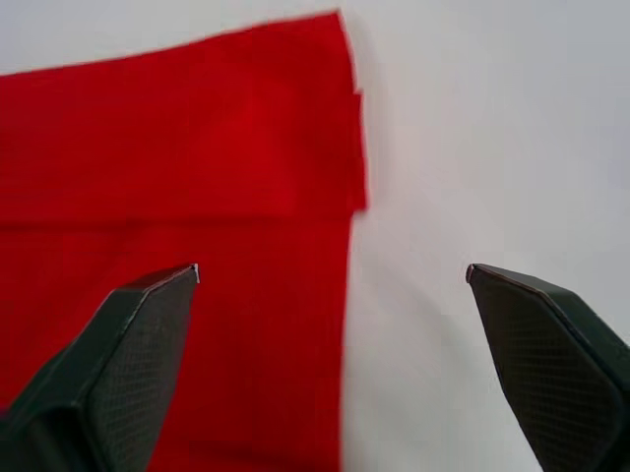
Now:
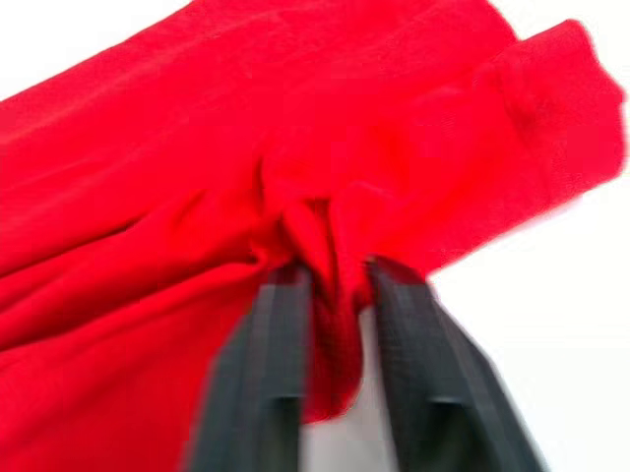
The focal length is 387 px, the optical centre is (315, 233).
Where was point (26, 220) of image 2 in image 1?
out of view
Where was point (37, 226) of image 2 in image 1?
out of view
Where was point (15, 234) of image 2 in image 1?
out of view
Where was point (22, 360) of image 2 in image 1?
out of view
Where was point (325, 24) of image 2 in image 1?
out of view
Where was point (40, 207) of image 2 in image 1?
out of view
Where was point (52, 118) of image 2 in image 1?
out of view
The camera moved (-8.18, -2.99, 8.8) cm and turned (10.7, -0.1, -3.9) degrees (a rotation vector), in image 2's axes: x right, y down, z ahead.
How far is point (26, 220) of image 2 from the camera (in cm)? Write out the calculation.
Same point in image 1: out of view, so can't triangulate
Depth ≈ 11.3 cm
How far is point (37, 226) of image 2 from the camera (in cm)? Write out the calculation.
Same point in image 1: out of view, so can't triangulate
Depth ≈ 11.2 cm
